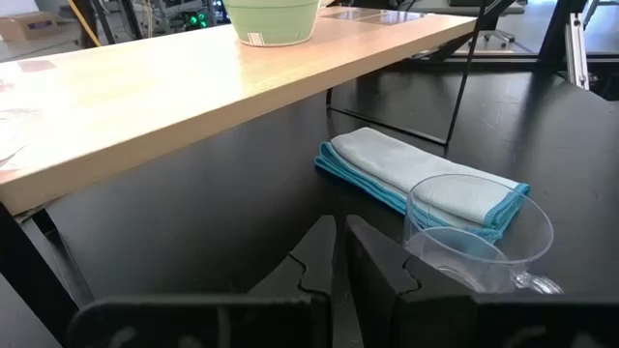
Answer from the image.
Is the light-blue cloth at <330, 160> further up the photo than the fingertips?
Yes.

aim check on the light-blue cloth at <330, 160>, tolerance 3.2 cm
No.

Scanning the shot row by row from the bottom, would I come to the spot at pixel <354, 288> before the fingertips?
Yes.

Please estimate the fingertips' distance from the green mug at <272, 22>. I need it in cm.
18.7

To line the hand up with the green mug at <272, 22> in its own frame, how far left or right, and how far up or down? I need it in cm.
left 4.1, up 8.5

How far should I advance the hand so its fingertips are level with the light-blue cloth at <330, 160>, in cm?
24.6

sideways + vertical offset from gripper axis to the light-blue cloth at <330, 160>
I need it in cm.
right 1.0, down 4.9

